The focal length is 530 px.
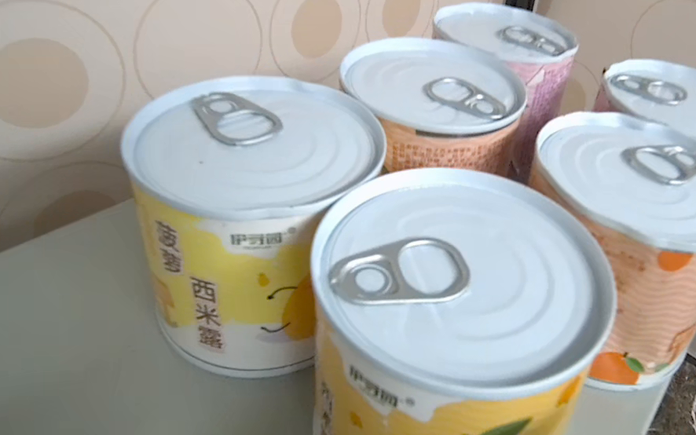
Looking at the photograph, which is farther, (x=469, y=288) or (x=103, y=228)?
(x=103, y=228)

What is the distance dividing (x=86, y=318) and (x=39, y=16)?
245 millimetres

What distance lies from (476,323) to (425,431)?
0.02 m

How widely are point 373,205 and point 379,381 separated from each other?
0.165 feet

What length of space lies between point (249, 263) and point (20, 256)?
110 mm

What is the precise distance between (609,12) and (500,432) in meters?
0.63

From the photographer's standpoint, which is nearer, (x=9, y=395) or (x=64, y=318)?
(x=9, y=395)

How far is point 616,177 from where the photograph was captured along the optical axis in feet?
0.52

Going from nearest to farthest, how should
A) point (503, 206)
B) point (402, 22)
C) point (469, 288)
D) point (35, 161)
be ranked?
point (469, 288), point (503, 206), point (35, 161), point (402, 22)

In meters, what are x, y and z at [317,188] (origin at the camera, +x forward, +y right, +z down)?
(0.154, -0.007, -0.008)

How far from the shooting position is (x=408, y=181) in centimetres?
15.4

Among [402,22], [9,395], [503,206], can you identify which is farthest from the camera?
[402,22]

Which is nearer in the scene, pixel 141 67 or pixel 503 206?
pixel 503 206

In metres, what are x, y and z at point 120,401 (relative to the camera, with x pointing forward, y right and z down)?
(0.173, -0.063, 0.049)

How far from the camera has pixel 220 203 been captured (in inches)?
5.77

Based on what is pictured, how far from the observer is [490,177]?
155 mm

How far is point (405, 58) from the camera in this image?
0.22 meters

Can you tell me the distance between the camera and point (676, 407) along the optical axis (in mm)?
555

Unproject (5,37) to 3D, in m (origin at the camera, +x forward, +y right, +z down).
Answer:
(0.360, -0.198, -0.103)

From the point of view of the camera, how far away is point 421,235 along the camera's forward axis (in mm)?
138

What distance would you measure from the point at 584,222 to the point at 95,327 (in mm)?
159

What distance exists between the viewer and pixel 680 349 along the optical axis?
16.2 cm

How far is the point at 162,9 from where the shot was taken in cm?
40.6
